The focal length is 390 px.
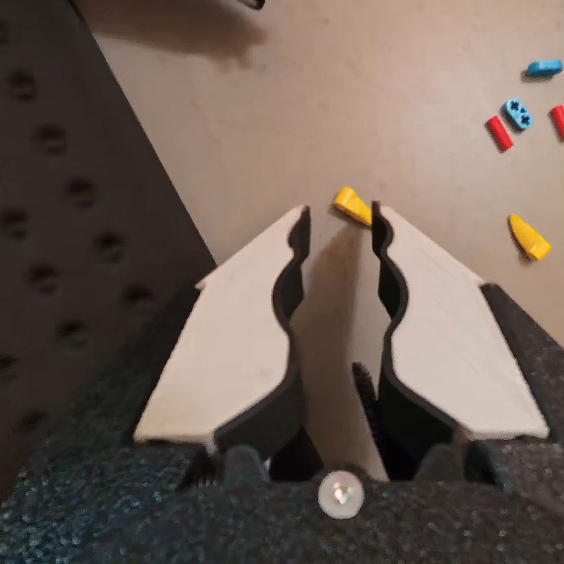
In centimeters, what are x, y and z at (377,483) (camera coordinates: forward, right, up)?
(5.4, 1.4, -2.7)

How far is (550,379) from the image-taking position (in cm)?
6.6

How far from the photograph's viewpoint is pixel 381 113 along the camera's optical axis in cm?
15.9

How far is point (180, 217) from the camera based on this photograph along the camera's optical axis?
0.156m

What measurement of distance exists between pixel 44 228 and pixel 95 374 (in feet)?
0.175

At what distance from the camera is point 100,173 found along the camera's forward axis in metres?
0.148

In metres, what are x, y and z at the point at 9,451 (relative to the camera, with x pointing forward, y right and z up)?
(0.153, -0.088, -0.055)

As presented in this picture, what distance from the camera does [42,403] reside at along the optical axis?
0.152 metres

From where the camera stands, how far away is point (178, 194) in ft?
0.545

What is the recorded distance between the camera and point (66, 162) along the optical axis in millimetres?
148

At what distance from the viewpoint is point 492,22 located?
0.154 metres

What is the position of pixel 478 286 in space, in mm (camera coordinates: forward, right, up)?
(87, 48, -1)

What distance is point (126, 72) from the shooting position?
6.48 inches
